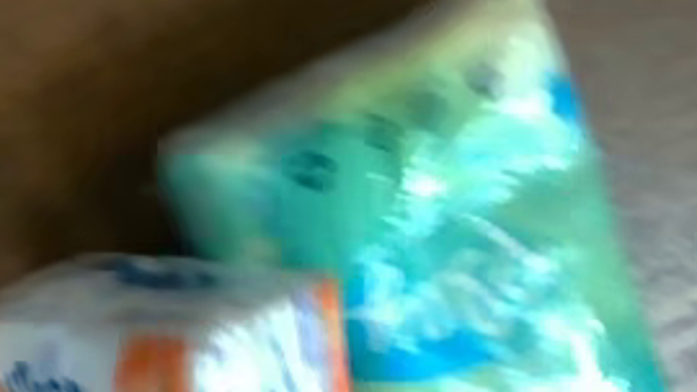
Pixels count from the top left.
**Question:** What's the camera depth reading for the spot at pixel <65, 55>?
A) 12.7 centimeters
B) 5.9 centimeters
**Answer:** A

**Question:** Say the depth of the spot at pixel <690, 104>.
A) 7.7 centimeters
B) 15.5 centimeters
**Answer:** B

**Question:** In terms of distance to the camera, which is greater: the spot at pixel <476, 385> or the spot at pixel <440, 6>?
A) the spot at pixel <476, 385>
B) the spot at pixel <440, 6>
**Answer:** B

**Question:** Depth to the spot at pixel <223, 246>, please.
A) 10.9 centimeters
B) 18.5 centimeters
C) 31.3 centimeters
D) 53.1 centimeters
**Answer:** A

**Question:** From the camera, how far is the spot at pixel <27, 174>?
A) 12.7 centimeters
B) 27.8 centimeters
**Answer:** A

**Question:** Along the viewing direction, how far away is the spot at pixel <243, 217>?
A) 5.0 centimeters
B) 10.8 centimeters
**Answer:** B

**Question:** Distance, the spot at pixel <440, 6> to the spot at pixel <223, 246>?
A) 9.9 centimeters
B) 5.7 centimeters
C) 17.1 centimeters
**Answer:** B

